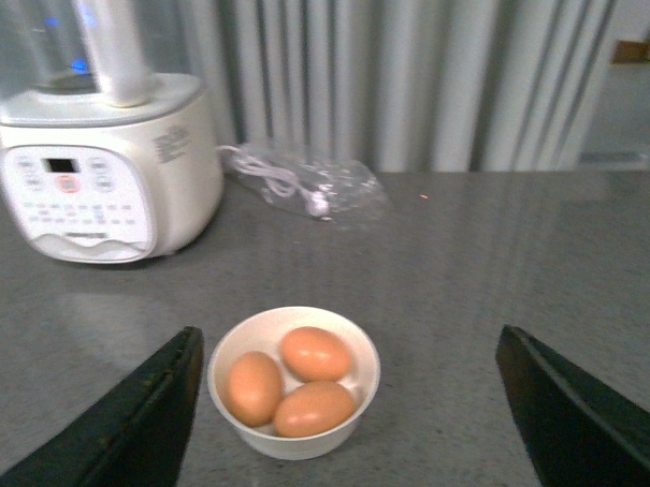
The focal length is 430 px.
(1) Tell me the sideways offset of the egg at (255, 378) relative to the end effector. [cm] Number only. Positive means left.
Solution: 4.5
(2) Is the separation between the white appliance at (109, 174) and the tool tip below 20 centimeters?
Solution: Nope
(3) Which way, up or down in the wrist camera picture, should the jaws move so they point straight at the egg at (255, 378)?
Solution: down
(4) How far must the jaws travel forward to reach the level of the egg at (255, 378)? [cm] Number only.
Solution: 13.7
(5) Along the gripper's pointing direction, would the white bowl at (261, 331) lie beyond a 8.9 centimeters advance?
Solution: Yep
